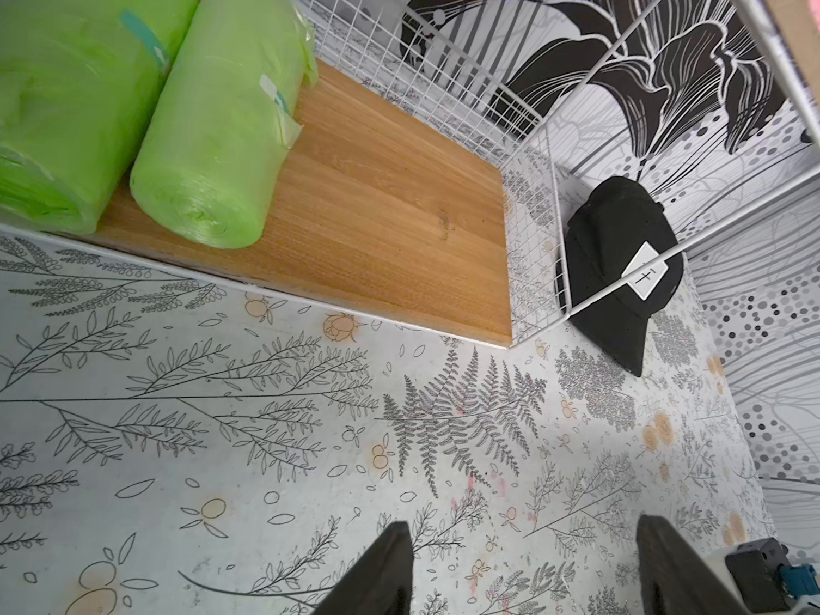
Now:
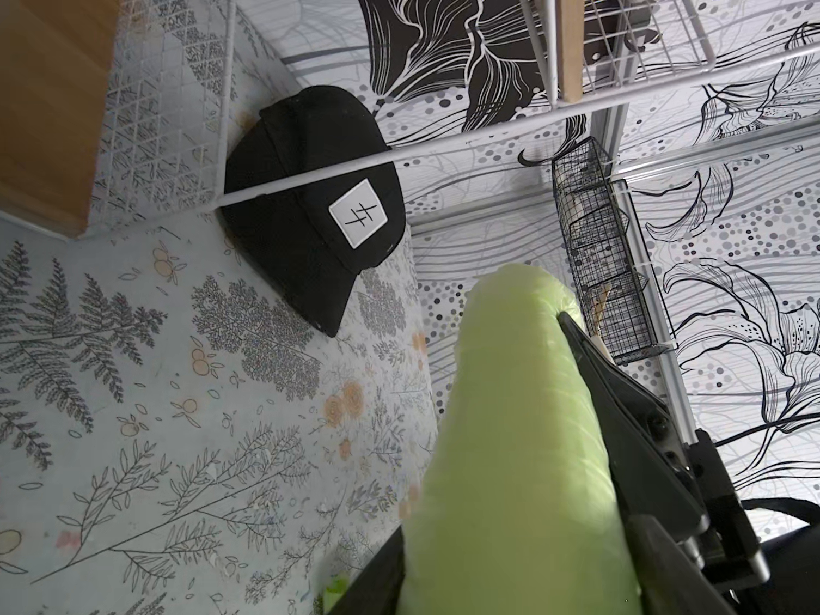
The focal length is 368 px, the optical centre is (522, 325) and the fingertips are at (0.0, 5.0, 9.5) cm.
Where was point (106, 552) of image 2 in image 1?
[546, 528]
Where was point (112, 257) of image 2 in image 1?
[521, 352]
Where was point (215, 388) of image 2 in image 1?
[576, 426]
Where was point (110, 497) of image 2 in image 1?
[542, 495]
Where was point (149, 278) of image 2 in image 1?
[536, 360]
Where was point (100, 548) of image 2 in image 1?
[543, 524]
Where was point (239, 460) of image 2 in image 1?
[596, 476]
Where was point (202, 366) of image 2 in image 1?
[567, 411]
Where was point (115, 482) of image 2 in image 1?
[543, 486]
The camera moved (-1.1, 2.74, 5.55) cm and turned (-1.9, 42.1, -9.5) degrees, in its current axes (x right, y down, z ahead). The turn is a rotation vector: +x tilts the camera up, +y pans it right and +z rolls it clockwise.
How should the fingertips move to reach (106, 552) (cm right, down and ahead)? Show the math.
In image 1: (546, 528)
Lens distortion: small, but non-square pixels can throw off triangulation
Estimated depth ≈ 16.9 cm
Right of the camera ≈ -19.2 cm
Down from the camera ≈ 9.8 cm
Offset = (right, down, depth) − fingertips = (-19.2, 9.8, 16.9) − (0.0, 5.0, 9.5) = (-19.2, 4.8, 7.4) cm
Would closing now pinch that exact spot? no
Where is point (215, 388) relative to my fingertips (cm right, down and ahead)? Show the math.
In image 1: (576, 426)
Lens distortion: small, but non-square pixels can throw off triangulation
Estimated depth ≈ 24.2 cm
Right of the camera ≈ -20.3 cm
Down from the camera ≈ 3.9 cm
Offset = (right, down, depth) − fingertips = (-20.3, 3.9, 24.2) − (0.0, 5.0, 9.5) = (-20.3, -1.1, 14.7) cm
Would closing now pinch that exact spot? no
